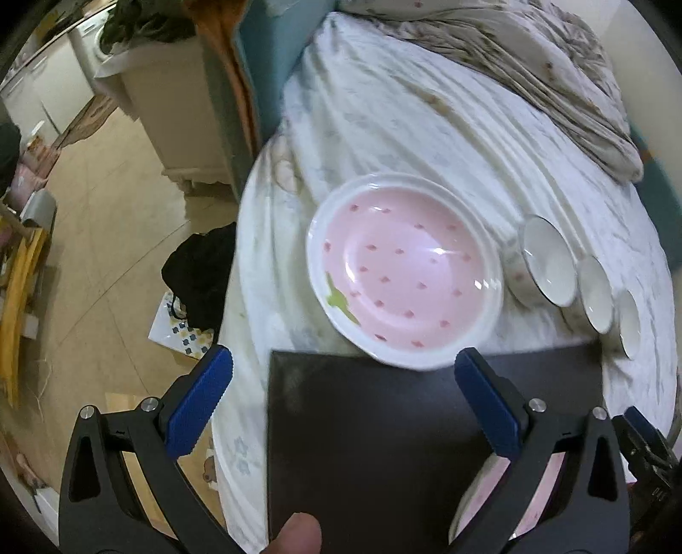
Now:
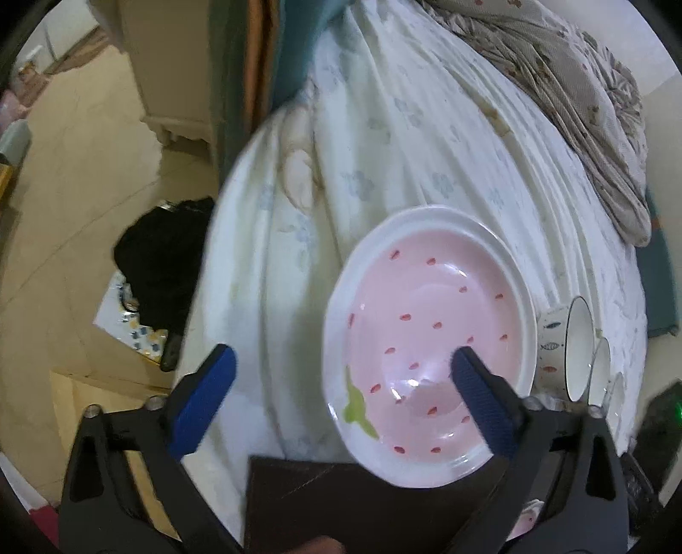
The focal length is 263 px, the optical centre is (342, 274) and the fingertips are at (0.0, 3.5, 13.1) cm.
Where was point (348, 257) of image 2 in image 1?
[317, 210]
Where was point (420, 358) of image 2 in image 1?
[390, 275]
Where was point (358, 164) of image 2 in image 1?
[322, 162]
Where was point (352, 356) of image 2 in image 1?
[331, 269]
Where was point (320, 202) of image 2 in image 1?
[302, 188]
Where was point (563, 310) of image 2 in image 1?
[521, 230]
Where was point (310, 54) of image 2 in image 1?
[279, 100]
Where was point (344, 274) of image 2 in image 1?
[317, 219]
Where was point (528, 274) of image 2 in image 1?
[485, 211]
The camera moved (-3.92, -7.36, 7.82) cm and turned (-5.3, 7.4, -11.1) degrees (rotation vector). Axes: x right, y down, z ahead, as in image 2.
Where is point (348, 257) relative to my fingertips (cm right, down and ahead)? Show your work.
Same point in image 1: (317, 210)
Lens distortion: small
Without the rotation = (317, 210) rotated by (5.3, -7.4, 11.1) degrees = (297, 175)
Parallax in y = 175 − 257 = -82 px
Pixels from centre = 175 − 274 = -99 px
Depth = (focal length × move down − pixels from centre × move ahead) / parallax = (263 × (-7.36) − (-99) × 7.82) / (-82) = (-1935.68 − (-774.18)) / (-82) = -1161.5 / (-82) = 14.2 cm
Right of the camera = (x − centre x) × depth / focal length = (348 − 342) × 14.2 / 263 = 0.3 cm
Down from the camera = (y − centre y) × depth / focal length = (257 − 274) × 14.2 / 263 = -0.9 cm
From the fingertips = (right, down, depth) − fingertips = (0.3, -0.9, 14.2) − (0.0, 3.5, 13.1) = (0.3, -4.4, 1.1) cm
Would closing now pinch that exact spot? no
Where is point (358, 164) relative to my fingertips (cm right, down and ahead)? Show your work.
Same point in image 1: (322, 162)
Lens distortion: small
Without the rotation = (322, 162) rotated by (5.3, -7.4, 11.1) degrees = (312, 125)
Parallax in x = 312 − 358 = -46 px
Pixels from centre = 312 − 342 = -30 px
Depth = (focal length × move right − pixels from centre × move ahead) / parallax = (263 × (-3.92) − (-30) × 7.82) / (-46) = (-1030.96 − (-234.6)) / (-46) = -796.36 / (-46) = 17.3 cm
Right of the camera ≈ 1.1 cm
Down from the camera ≈ -7.7 cm
From the fingertips = (right, down, depth) − fingertips = (1.1, -7.7, 17.3) − (0.0, 3.5, 13.1) = (1.1, -11.2, 4.2) cm
Would closing now pinch that exact spot? no
